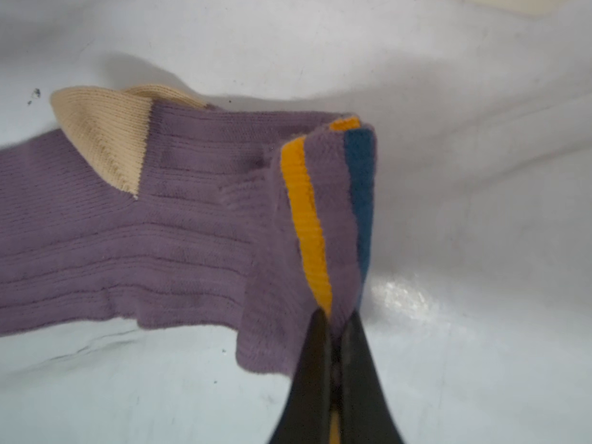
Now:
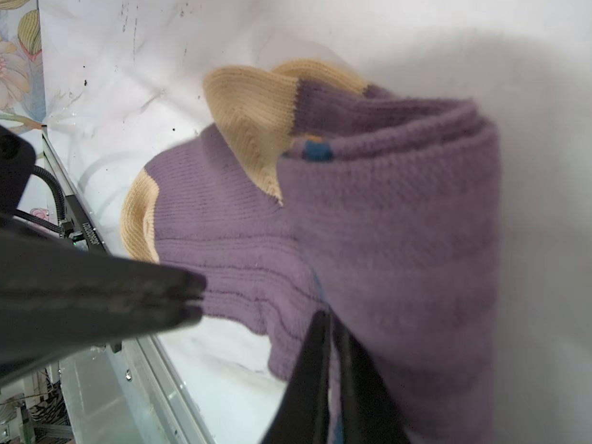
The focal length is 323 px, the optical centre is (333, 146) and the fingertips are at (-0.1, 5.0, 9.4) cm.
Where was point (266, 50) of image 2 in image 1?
[84, 54]
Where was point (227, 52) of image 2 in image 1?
[33, 52]
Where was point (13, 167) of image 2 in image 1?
out of view
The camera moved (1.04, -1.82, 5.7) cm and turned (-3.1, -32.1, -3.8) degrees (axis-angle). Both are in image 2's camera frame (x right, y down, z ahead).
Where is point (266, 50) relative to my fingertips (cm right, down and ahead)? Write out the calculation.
Same point in image 1: (84, 54)
Lens distortion: small
With the camera's turn undone = (84, 54) rotated by (3.1, 32.1, 3.8) degrees = (305, 47)
Shift in x = 305 - 266 = 39 px
Pixels from centre = 305 - 333 = -28 px
Depth = (focal length * move right - pixels from centre * move ahead) / shift = (323 * 1.04 - (-28) * 5.7) / 39 = (335.92 - (-159.6)) / 39 = 495.52 / 39 = 12.7 cm
Right of the camera: about -2.6 cm
Down from the camera: about -3.5 cm
From the fingertips = (right, down, depth) - fingertips = (-2.6, -3.5, 12.7) - (-0.1, 5.0, 9.4) = (-2.5, -8.5, 3.3) cm
Would the fingertips close on that exact spot? no
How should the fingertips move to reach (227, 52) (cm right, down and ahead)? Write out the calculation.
Same point in image 1: (33, 52)
Lens distortion: small
With the camera's turn undone = (33, 52) rotated by (3.1, 32.1, 3.8) degrees = (275, 49)
Shift in x = 275 - 227 = 48 px
Pixels from centre = 275 - 333 = -58 px
Depth = (focal length * move right - pixels from centre * move ahead) / shift = (323 * 1.04 - (-58) * 5.7) / 48 = (335.92 - (-330.6)) / 48 = 666.52 / 48 = 13.9 cm
Right of the camera: about -4.6 cm
Down from the camera: about -3.8 cm
From the fingertips = (right, down, depth) - fingertips = (-4.6, -3.8, 13.9) - (-0.1, 5.0, 9.4) = (-4.5, -8.8, 4.5) cm
Would the fingertips close on that exact spot? no
